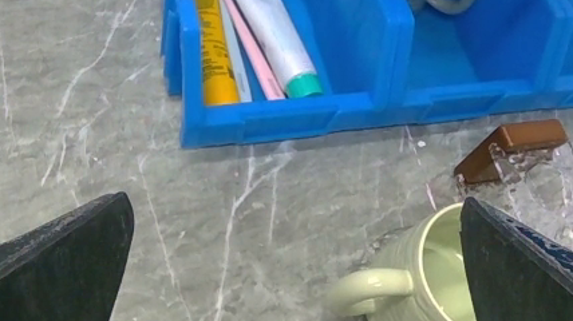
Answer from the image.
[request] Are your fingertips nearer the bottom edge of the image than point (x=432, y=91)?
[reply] yes
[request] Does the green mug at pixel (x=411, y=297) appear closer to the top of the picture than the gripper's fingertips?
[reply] no
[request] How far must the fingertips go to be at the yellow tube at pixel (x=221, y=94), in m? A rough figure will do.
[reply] about 0.29 m
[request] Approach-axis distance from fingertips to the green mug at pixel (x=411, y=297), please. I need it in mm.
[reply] about 65 mm
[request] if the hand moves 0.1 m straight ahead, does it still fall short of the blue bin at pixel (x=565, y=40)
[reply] yes
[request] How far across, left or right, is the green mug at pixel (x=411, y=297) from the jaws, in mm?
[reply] right: 62 mm
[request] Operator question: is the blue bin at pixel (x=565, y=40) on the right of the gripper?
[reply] yes
